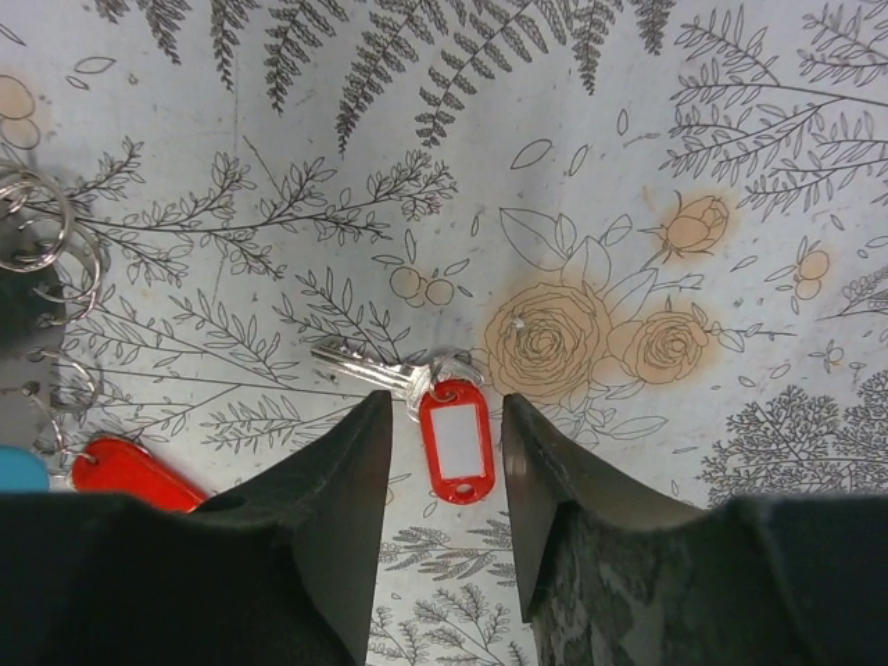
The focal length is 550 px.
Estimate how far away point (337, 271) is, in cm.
15.4
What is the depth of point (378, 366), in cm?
16.7
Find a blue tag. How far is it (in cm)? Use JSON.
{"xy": [22, 471], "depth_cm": 14.8}
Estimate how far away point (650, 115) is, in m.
0.147
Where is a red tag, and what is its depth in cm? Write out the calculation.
Location: (454, 419)
Edges: (424, 447), (490, 437)
Span in the image = √((490 − 424)² + (447 − 437)²) = 67 px
Real span ≈ 2.2 cm
Distance = focal length × real span / span in the image = 550 × 2.2 / 67 = 18.1 cm
